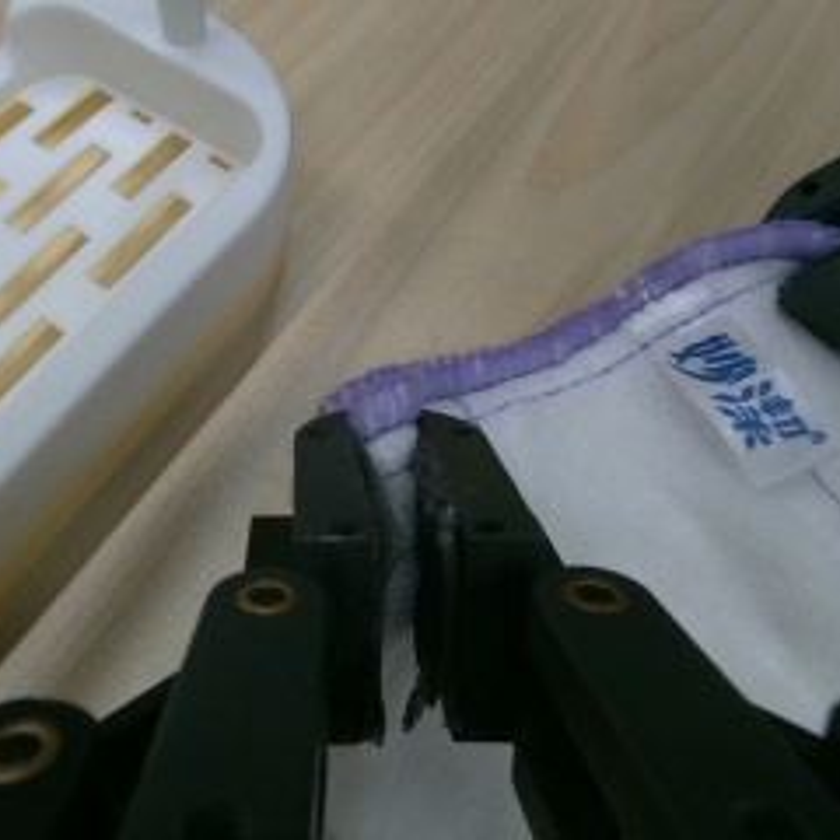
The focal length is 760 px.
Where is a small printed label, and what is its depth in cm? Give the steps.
Pixel: (722, 369)
Endpoints: (694, 330), (802, 468)
Size in pixels = √((802 - 694)² + (468 - 330)²) = 175 px
True size ≈ 2.2 cm
Distance = focal length · true size / size in pixels = 760 · 2.2 / 175 = 9.6 cm
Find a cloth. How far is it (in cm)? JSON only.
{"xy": [761, 470], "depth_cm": 9.5}
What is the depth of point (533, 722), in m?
0.07
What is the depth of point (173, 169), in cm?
12.9
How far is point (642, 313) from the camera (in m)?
0.11
